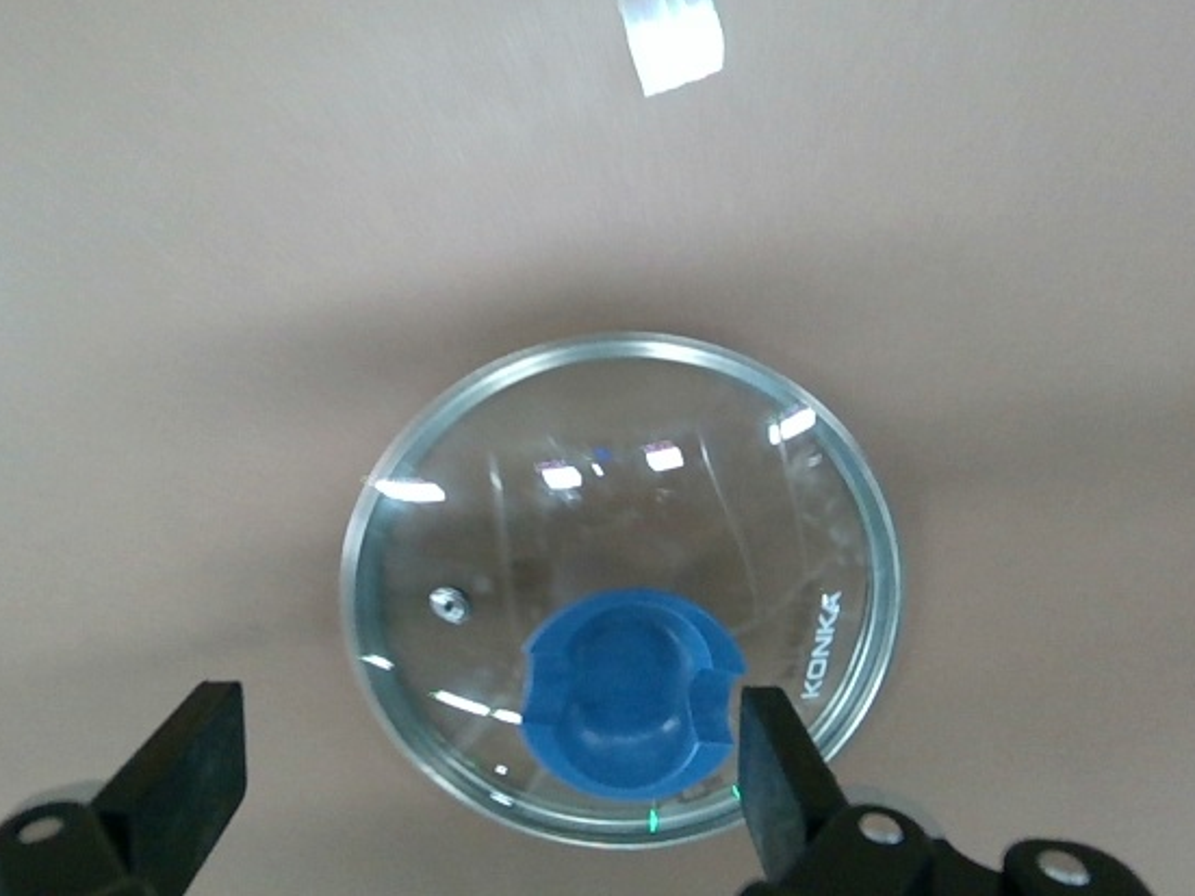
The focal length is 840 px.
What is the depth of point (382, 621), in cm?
26.5
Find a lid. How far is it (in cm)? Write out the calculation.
Position in the image: (625, 521)
Edges: (400, 742), (843, 430)
Apparent span = √((843 - 400)² + (742 - 430)²) = 542 px
Physical span ≈ 17.0 cm
Distance = focal length × physical span / apparent span = 840 × 17.0 / 542 = 26.3 cm
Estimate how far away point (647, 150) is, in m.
0.232
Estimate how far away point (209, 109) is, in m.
0.231
